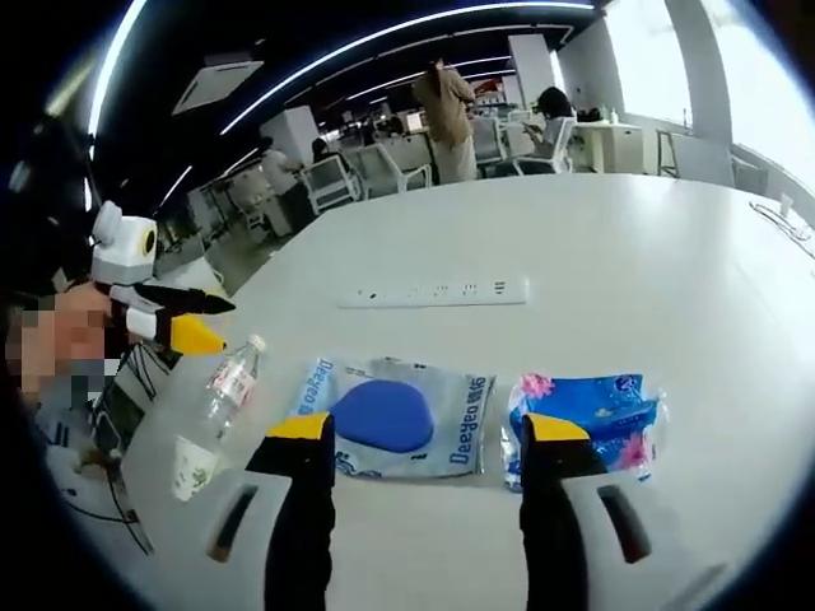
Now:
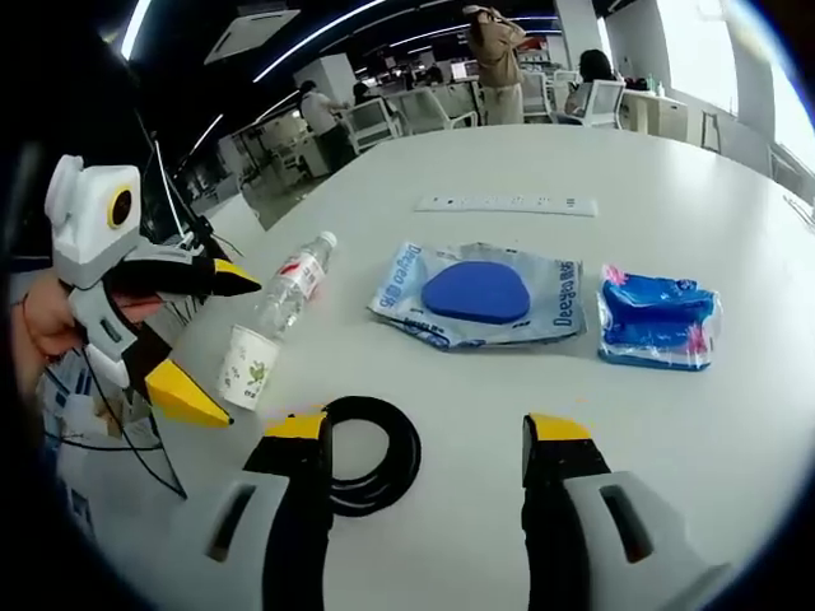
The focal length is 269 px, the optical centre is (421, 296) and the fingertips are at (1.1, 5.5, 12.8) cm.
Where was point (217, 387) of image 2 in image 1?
[169, 489]
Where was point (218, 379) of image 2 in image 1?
[170, 483]
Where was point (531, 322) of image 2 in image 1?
[428, 456]
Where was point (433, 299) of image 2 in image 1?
[340, 423]
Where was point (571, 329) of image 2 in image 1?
[466, 467]
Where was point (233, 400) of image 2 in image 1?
[183, 498]
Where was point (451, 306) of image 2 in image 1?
[355, 432]
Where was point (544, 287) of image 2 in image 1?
[448, 411]
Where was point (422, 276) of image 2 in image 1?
[332, 394]
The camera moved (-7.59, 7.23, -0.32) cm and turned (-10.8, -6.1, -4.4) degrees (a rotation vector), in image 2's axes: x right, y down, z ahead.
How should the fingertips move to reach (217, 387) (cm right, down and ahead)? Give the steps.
Match in image 1: (169, 489)
Lens distortion: too large to triangulate
Estimated depth ≈ 21.2 cm
Right of the camera ≈ -21.8 cm
Down from the camera ≈ 9.7 cm
From the fingertips = (right, down, depth) − fingertips = (-21.8, 9.7, 21.2) − (1.1, 5.5, 12.8) = (-22.9, 4.2, 8.4) cm
Between the fingers? no
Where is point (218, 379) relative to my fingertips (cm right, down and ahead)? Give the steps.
Match in image 1: (170, 483)
Lens distortion: too large to triangulate
Estimated depth ≈ 21.7 cm
Right of the camera ≈ -21.8 cm
Down from the camera ≈ 9.0 cm
From the fingertips = (right, down, depth) − fingertips = (-21.8, 9.0, 21.7) − (1.1, 5.5, 12.8) = (-22.9, 3.5, 8.9) cm
Between the fingers? no
